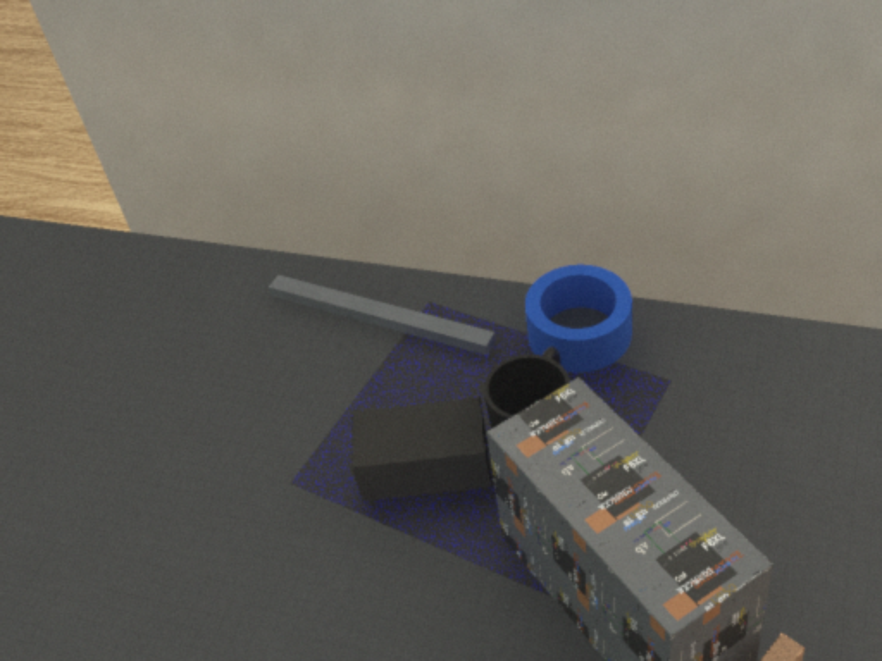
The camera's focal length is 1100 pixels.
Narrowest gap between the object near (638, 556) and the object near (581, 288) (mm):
138
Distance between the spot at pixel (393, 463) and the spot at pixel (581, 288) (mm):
294
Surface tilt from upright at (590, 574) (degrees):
0
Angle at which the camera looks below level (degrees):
46
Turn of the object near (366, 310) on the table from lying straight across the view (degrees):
26
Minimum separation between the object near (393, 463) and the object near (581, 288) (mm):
103
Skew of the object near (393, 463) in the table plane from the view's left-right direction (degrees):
2
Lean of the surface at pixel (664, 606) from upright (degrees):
90
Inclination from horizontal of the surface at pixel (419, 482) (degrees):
90
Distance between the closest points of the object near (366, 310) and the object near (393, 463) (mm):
99
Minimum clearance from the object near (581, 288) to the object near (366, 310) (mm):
34
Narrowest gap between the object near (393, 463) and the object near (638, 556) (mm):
51
